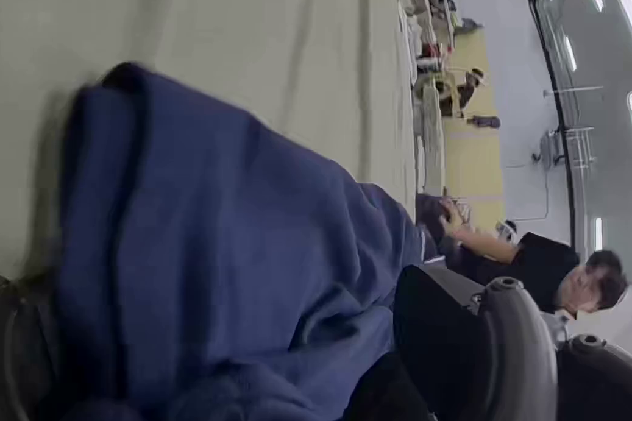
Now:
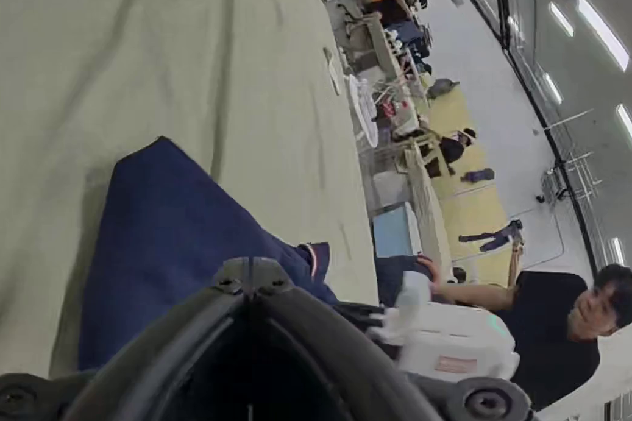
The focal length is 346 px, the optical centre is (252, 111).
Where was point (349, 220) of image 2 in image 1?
[408, 162]
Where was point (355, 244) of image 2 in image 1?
[409, 183]
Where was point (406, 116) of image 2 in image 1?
[427, 48]
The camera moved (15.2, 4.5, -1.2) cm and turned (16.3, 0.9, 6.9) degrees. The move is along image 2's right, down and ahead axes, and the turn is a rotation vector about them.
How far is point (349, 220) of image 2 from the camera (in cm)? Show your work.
In image 1: (408, 162)
Lens distortion: too large to triangulate
Depth by eye ≈ 65.6 cm
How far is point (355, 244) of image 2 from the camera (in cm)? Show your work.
In image 1: (409, 183)
Lens distortion: too large to triangulate
Depth by eye ≈ 64.8 cm
